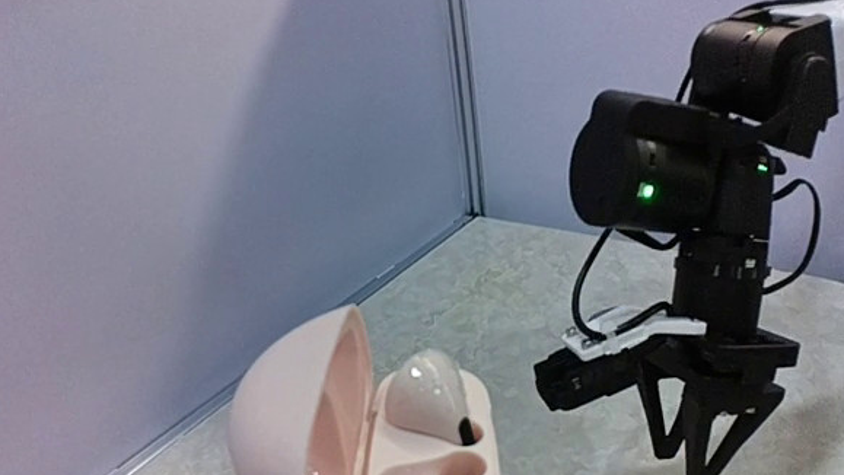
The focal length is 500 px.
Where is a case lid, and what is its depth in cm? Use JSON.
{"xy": [302, 402], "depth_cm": 6.1}
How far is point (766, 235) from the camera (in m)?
0.23
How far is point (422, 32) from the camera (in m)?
0.78
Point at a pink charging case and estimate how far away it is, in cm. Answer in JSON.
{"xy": [403, 471], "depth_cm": 7.0}
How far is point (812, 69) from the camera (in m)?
0.18
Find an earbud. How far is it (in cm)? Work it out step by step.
Location: (424, 402)
Edges: (391, 381), (465, 402)
Apparent size = sqrt((465 - 391)^2 + (402 - 381)^2) = 77 px
Actual size: about 1.3 cm
Distance from the camera = focal length * actual size / apparent size = 500 * 1.3 / 77 = 8.4 cm
